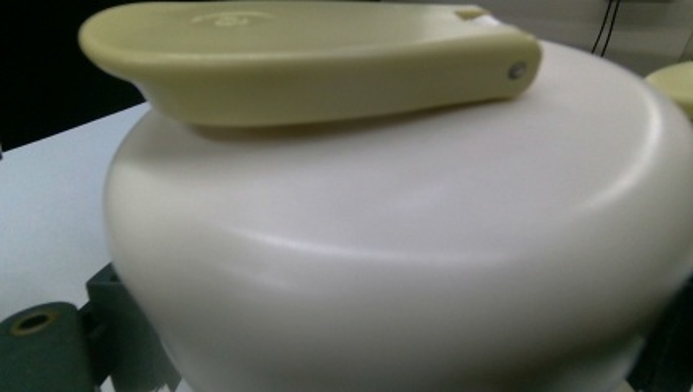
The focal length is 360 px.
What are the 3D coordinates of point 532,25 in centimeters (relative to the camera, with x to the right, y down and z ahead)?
(59.2, -54.2, 112.2)

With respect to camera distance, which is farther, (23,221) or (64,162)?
(64,162)

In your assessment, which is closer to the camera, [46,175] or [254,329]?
[254,329]

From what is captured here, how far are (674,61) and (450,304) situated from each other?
1.375 metres

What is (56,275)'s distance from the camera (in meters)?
0.190

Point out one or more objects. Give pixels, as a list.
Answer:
- yellow-green flip handle [312,67]

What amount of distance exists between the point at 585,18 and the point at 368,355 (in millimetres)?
1339

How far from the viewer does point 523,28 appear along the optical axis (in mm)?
1140

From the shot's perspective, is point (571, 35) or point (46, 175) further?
point (571, 35)

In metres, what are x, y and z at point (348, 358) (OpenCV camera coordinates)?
(0.000, 0.022, 0.049)

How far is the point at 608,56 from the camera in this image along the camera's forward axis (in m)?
1.071

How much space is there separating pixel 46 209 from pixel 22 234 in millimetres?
24

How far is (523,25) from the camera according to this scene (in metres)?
1.133

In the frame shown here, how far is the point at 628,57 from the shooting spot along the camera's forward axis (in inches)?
41.34

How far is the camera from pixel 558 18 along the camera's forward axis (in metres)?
1.078

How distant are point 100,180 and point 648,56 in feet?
4.469

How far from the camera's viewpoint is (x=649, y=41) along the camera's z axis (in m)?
1.004

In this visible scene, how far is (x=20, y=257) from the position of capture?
0.669ft
